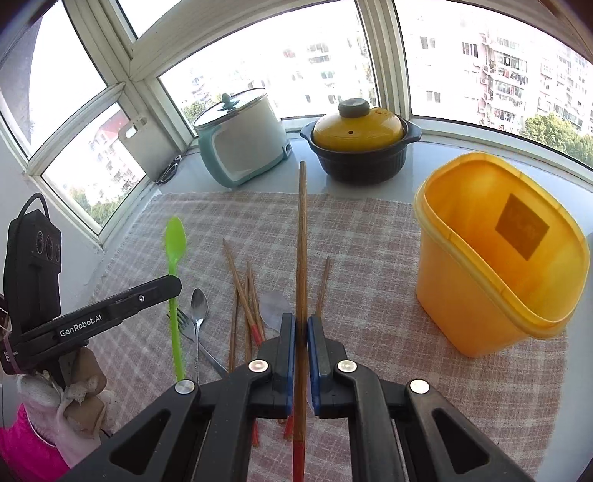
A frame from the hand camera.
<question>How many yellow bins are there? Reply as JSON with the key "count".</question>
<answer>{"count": 1}</answer>
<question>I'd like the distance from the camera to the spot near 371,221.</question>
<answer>31.2 centimetres</answer>
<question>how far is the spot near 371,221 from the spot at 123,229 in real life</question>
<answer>67.6 centimetres</answer>
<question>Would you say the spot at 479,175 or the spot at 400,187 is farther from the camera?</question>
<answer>The spot at 400,187</answer>
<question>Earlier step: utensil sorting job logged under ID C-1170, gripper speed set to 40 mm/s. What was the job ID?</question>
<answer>The job ID was C-1170.</answer>
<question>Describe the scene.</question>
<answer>A gripper holds a wooden chopstick upright above a checked cloth by a wide window, with more chopsticks and other utensils lying on the cloth. A yellow bin stands on the right, and a lidded pot and a white and green appliance sit near the glass. A gloved hand and a second gripper are visible on the left, and apartment buildings can be seen outside.</answer>
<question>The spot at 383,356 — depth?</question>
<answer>20.6 centimetres</answer>
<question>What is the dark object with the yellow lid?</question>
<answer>A cooking pot</answer>
